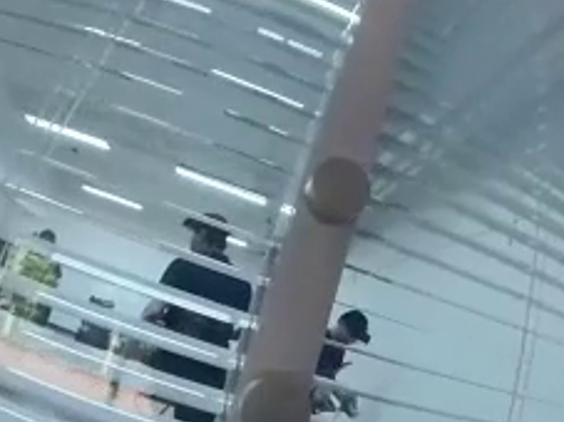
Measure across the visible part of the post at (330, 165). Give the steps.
Real span ≈ 3.1 cm
Edge pixels: (309, 159), (368, 176)
Span in pixels = √((368 - 309)² + (176 - 159)²) = 61 px
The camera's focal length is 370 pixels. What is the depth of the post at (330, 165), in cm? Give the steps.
Distance from the camera = focal length × real span / span in pixels = 370 × 3.1 / 61 = 18.8 cm
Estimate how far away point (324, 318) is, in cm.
17.4
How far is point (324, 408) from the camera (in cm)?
19.3
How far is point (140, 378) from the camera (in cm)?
17.3
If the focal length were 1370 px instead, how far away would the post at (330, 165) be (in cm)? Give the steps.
Distance from the camera = focal length × real span / span in pixels = 1370 × 3.1 / 61 = 69.6 cm
